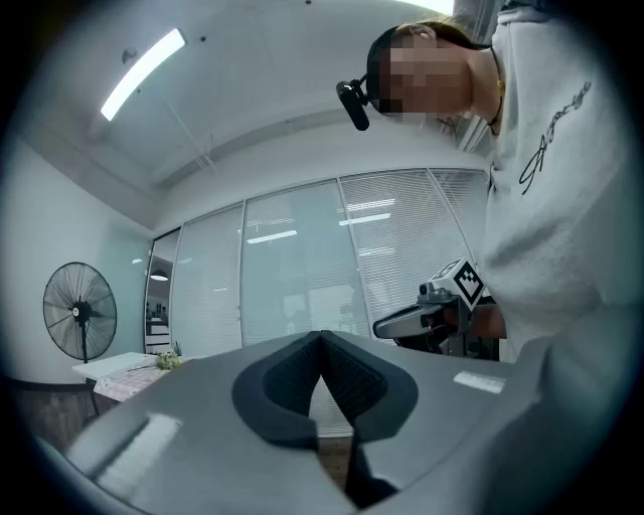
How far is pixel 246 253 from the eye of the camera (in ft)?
4.674

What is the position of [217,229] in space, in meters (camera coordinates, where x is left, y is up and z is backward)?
(1.274, 0.319, -1.605)

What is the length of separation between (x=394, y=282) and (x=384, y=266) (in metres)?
0.158

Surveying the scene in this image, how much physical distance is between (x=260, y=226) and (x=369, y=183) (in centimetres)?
126.6

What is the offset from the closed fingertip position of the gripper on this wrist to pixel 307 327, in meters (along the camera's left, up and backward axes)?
(0.134, -0.518, -1.029)

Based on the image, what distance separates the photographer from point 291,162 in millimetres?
1759

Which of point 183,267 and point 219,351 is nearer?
point 219,351

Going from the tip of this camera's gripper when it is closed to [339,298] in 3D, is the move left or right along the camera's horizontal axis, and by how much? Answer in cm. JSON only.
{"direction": "right", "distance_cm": 12.3}

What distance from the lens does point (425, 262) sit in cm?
118.8

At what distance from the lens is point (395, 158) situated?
159.9 cm

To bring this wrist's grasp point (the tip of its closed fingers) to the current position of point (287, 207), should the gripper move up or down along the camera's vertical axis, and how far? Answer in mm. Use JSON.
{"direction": "up", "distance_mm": 567}

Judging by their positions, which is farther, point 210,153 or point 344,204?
point 210,153

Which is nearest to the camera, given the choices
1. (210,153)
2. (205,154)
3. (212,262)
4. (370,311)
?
(370,311)

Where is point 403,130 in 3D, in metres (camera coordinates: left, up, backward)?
(-1.231, 1.948, -1.771)

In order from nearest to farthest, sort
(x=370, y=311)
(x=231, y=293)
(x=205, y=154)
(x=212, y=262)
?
(x=370, y=311) < (x=231, y=293) < (x=212, y=262) < (x=205, y=154)

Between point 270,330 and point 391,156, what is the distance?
2348 mm

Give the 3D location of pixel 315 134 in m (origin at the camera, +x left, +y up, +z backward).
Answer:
(0.116, 1.832, -1.908)

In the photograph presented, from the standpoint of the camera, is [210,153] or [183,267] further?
[210,153]

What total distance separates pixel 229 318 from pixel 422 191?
236.7cm

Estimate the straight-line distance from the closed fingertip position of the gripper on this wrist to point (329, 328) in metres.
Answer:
1.129

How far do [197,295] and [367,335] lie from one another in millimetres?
1769

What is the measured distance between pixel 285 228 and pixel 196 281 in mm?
1210

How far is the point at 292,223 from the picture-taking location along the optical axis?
146.1 cm

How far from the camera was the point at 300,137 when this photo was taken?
1928mm

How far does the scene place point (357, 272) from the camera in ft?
4.033

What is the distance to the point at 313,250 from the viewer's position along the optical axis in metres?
1.340

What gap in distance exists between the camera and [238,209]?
5.407 feet
